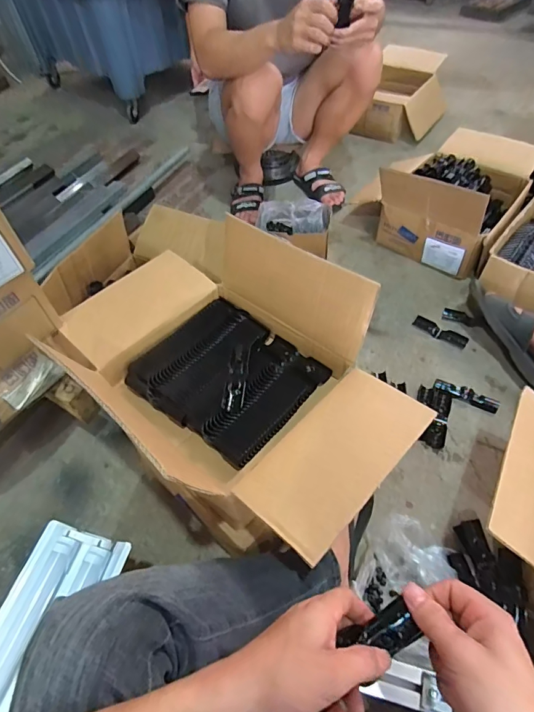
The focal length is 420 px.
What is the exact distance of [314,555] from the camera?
0.455 m

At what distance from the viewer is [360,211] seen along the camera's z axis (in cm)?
136.5

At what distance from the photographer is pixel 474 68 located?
2.011 m

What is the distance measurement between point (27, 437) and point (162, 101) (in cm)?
154.1

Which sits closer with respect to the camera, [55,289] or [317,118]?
[55,289]

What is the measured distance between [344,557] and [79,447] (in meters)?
0.582

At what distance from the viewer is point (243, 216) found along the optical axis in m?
1.307

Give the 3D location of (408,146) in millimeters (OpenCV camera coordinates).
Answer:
(532, -792, 1571)

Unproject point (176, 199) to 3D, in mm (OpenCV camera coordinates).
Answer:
(-309, -537, 1429)

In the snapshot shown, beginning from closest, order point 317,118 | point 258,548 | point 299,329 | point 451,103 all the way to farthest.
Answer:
1. point 258,548
2. point 299,329
3. point 317,118
4. point 451,103

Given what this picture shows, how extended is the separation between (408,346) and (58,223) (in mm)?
1084

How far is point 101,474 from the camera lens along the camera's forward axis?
84.4cm

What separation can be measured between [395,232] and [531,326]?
43.1 cm

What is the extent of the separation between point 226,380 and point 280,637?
1.304ft

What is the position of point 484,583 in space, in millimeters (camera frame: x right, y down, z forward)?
(348, 364, 667)

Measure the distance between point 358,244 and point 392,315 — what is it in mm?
298

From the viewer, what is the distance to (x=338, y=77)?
3.632 ft

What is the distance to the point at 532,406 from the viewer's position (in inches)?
26.07

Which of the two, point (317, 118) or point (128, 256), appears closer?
point (128, 256)

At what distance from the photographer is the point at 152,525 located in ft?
2.524

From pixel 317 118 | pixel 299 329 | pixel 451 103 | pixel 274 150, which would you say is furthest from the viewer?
pixel 451 103

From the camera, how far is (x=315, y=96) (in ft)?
3.975
